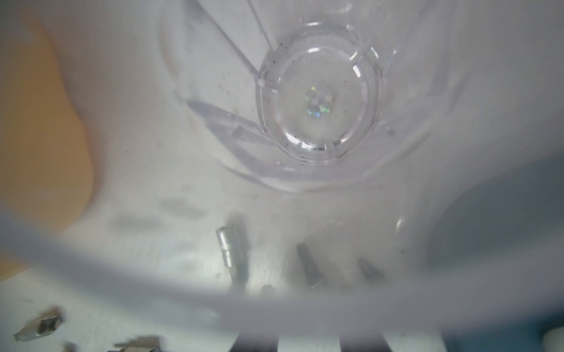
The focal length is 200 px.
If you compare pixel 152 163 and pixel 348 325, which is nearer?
pixel 348 325

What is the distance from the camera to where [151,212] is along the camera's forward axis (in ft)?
0.39

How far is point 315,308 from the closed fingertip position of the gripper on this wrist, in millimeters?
23

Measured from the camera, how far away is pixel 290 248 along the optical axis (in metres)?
0.11

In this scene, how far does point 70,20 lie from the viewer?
11.5cm

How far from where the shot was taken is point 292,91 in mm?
104

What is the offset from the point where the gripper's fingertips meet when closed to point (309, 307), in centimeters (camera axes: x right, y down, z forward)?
(0.6, 1.5, 1.5)

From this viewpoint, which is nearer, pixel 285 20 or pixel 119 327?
pixel 285 20

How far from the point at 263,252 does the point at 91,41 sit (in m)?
0.15

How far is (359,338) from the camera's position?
62 mm

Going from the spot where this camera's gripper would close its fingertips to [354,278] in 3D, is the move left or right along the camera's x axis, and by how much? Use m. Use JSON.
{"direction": "right", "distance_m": 0.030}

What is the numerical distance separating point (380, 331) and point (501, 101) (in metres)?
0.12

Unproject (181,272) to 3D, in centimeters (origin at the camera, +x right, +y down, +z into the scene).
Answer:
(-6.4, 5.1, 11.8)

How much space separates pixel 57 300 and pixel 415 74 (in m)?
0.25

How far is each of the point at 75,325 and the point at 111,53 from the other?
162 millimetres

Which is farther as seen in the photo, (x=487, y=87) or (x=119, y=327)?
(x=119, y=327)

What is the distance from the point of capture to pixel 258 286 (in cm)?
11.3

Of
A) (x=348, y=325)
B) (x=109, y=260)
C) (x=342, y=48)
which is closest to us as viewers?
(x=348, y=325)

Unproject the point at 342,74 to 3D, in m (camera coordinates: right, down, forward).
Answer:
(0.027, -0.051, 0.100)

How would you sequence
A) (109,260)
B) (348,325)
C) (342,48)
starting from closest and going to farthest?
(348,325), (342,48), (109,260)

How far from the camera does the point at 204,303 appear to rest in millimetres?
117

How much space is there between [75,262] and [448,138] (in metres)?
0.23

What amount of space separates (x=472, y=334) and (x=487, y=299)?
19mm

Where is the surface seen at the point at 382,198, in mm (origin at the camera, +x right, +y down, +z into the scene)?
(48, 8, 102)

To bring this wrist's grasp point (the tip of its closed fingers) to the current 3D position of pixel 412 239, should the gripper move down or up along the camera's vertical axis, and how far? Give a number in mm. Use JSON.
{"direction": "up", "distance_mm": 23}

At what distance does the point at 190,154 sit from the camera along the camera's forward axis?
11.4cm

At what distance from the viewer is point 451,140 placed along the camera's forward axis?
9.6cm
